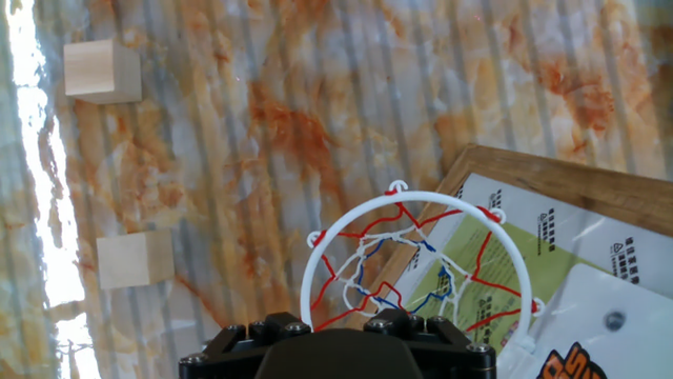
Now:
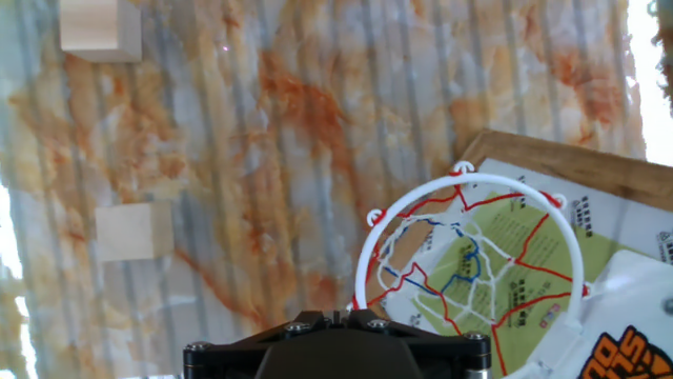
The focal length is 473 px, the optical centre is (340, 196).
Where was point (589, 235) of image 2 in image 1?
[552, 249]
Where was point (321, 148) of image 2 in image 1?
[310, 172]
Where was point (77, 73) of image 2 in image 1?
[85, 115]
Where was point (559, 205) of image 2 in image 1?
[499, 220]
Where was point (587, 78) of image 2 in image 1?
[577, 85]
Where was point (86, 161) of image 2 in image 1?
[95, 195]
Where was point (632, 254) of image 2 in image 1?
[587, 267]
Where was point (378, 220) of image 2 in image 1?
[317, 241]
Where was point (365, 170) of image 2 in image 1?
[353, 191]
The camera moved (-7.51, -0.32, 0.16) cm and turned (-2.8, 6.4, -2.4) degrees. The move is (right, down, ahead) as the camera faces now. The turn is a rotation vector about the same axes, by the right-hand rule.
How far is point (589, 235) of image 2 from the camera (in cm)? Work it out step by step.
In image 1: (552, 249)
Lens distortion: small
Corrected for the turn = (552, 249) rotated by (2.8, -6.4, 2.4) degrees = (489, 231)
Parallax in x = 489 − 589 = -100 px
Pixels from centre = 489 − 340 = 149 px
Depth = (focal length × move right − pixels from centre × move ahead) ÷ parallax = (473 × (-7.51) − 149 × 0.16) ÷ (-100) = (-3552.23 − 23.84) ÷ (-100) = -3576.07 ÷ (-100) = 35.8 cm
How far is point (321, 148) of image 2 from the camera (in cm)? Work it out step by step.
In image 1: (310, 172)
Lens distortion: small
Corrected for the turn = (310, 172) rotated by (2.8, -6.4, 2.4) degrees = (258, 146)
Parallax in x = 258 − 321 = -63 px
Pixels from centre = 258 − 340 = -82 px
Depth = (focal length × move right − pixels from centre × move ahead) ÷ parallax = (473 × (-7.51) − (-82) × 0.16) ÷ (-63) = (-3552.23 − (-13.12)) ÷ (-63) = -3539.11 ÷ (-63) = 56.2 cm
